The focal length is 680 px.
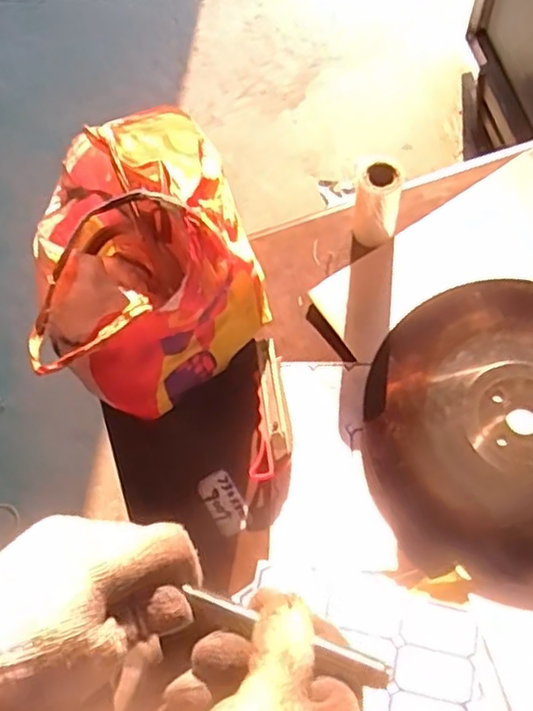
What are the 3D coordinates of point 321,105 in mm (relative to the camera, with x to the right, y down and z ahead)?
(147, -663, 1784)

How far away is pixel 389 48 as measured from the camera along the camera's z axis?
1.83 metres

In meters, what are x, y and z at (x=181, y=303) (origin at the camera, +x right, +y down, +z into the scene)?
(-0.065, -0.040, 0.518)

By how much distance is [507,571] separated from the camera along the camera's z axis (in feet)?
2.08

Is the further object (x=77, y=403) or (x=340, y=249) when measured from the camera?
(x=77, y=403)

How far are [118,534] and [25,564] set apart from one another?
5.2 cm

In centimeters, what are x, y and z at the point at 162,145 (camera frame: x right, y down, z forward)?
(-9.1, -18.5, 59.3)

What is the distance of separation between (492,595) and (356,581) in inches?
4.84

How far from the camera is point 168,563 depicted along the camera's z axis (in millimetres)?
385

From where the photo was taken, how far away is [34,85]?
72.52 inches

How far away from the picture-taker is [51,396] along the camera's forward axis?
152.5 centimetres

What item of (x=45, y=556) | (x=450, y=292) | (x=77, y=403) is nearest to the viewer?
(x=45, y=556)

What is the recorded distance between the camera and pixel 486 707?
1.947 feet

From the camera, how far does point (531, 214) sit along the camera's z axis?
0.76m

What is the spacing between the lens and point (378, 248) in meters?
0.77

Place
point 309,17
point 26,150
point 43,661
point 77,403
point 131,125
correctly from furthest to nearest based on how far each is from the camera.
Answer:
point 309,17
point 26,150
point 77,403
point 131,125
point 43,661

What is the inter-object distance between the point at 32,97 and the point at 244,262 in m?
1.51

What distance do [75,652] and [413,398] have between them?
1.433 feet

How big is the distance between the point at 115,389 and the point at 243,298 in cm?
14.6

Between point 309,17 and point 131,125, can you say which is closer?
point 131,125

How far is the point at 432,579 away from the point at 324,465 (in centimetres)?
14.5

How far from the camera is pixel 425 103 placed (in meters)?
1.79

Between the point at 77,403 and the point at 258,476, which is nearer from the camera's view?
the point at 258,476
